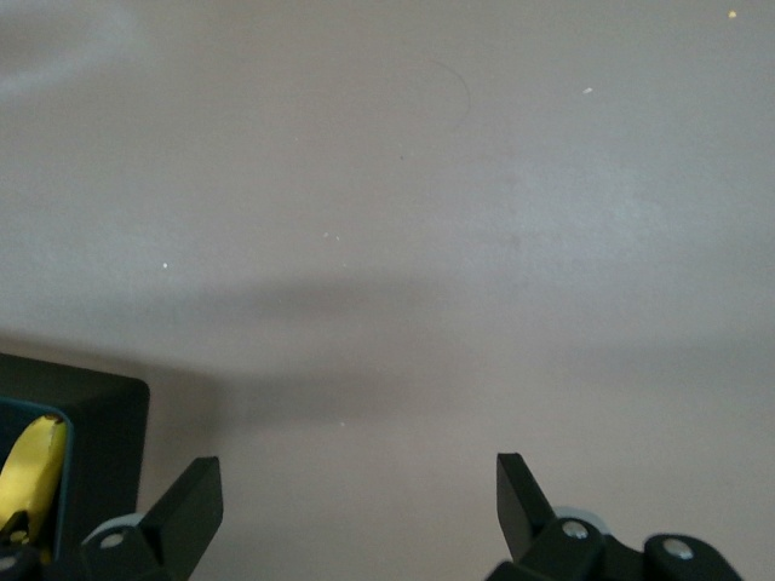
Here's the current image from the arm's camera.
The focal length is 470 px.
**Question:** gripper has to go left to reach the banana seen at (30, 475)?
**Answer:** Yes

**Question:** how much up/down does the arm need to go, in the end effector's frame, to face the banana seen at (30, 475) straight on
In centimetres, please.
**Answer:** Just 9.8 centimetres down.

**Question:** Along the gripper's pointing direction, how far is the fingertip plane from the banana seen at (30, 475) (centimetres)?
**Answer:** 17.7 centimetres or so.

